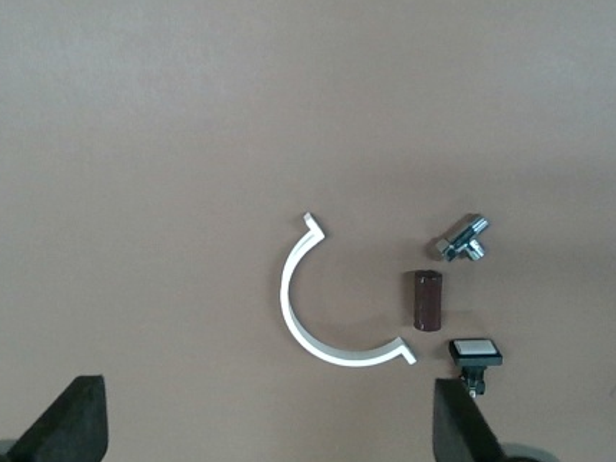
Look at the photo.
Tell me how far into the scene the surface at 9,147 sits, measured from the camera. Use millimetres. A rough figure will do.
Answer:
roughly 579 millimeters
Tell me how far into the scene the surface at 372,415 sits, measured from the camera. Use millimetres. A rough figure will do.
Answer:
roughly 656 millimeters
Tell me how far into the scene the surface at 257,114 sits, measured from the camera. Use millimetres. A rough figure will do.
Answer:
roughly 577 millimeters
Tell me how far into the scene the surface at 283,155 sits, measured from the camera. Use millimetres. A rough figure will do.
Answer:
roughly 587 millimeters
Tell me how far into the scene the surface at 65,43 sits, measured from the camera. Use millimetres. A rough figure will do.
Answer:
roughly 557 millimeters
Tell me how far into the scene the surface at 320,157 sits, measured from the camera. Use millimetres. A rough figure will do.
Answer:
roughly 588 millimeters
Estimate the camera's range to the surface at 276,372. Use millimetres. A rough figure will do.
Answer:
roughly 642 millimeters
